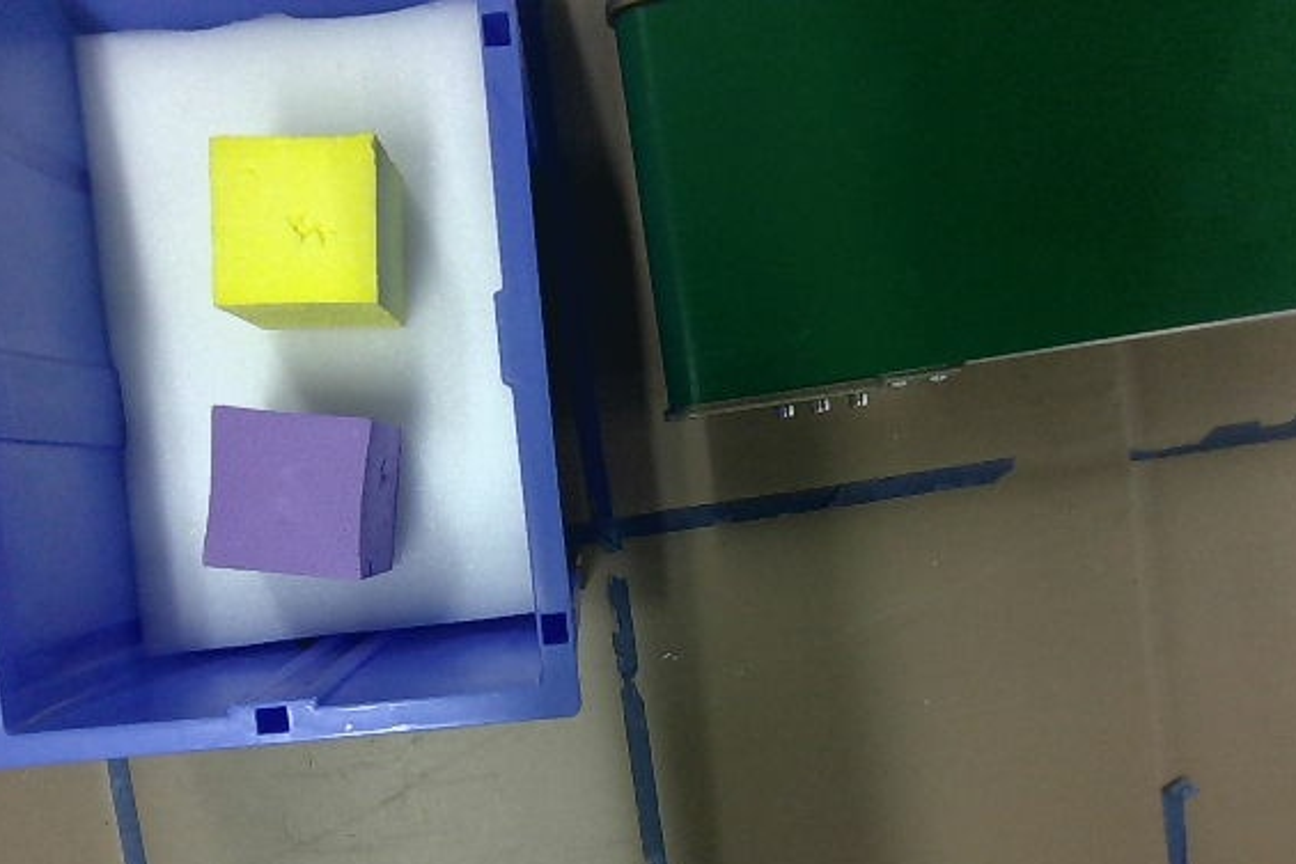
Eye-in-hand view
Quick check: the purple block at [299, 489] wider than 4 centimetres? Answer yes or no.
Yes
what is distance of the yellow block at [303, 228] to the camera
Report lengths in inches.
About 15.1 inches from the camera.
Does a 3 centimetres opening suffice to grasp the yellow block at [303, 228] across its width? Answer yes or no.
No
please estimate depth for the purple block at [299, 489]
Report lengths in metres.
Close to 0.393 metres.
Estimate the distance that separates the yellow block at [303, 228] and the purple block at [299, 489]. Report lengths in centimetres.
Estimated: 9.4 centimetres.
